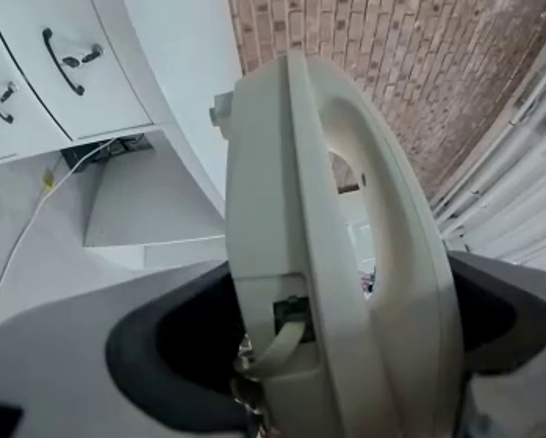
Of the spot at pixel (182, 21) and the spot at pixel (138, 226), the one in front from the camera's view is the spot at pixel (182, 21).
Of the spot at pixel (147, 2) and the spot at pixel (448, 158), the one in front from the camera's view is the spot at pixel (147, 2).
Of the spot at pixel (246, 166) and the spot at pixel (540, 258), the one in front from the camera's view is the spot at pixel (246, 166).
The range from the camera to the spot at pixel (535, 219) is 51.8 inches.
The real-world distance between the spot at pixel (147, 2) and the spot at pixel (182, 21) is approximately 4.4 inches.
